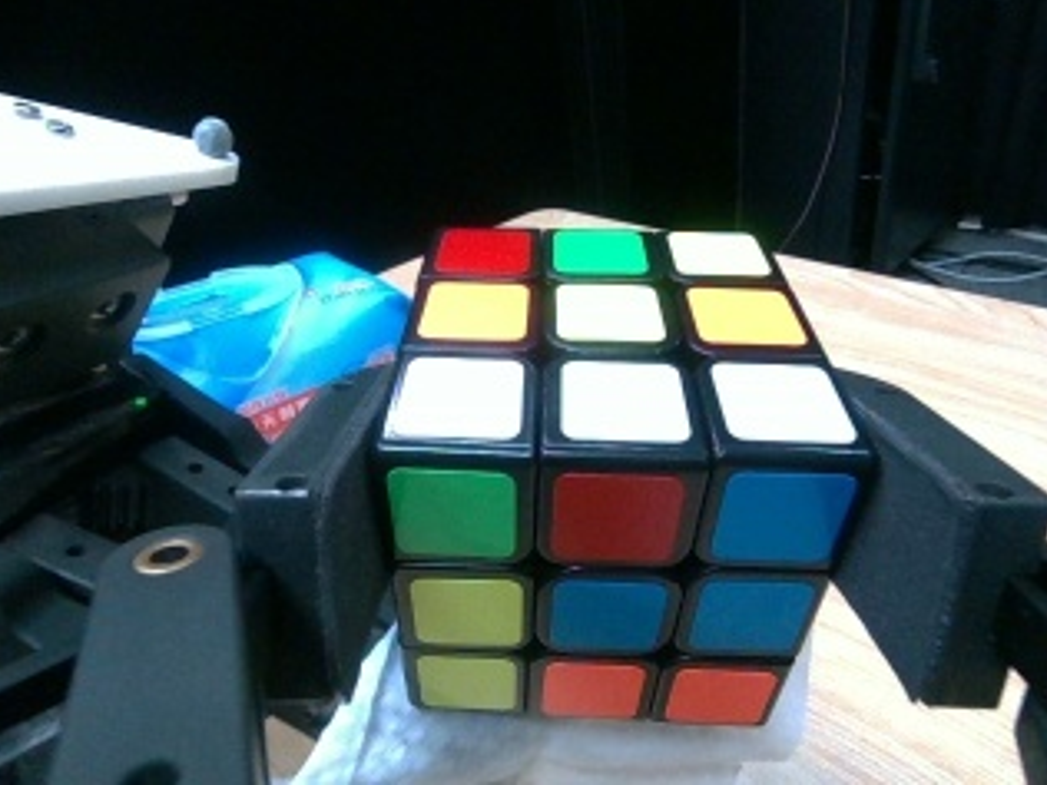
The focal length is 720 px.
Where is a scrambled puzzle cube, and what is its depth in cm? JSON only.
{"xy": [624, 455], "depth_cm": 6.9}
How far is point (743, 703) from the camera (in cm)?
9.3
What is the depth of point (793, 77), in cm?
134.3
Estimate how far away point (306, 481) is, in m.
0.06
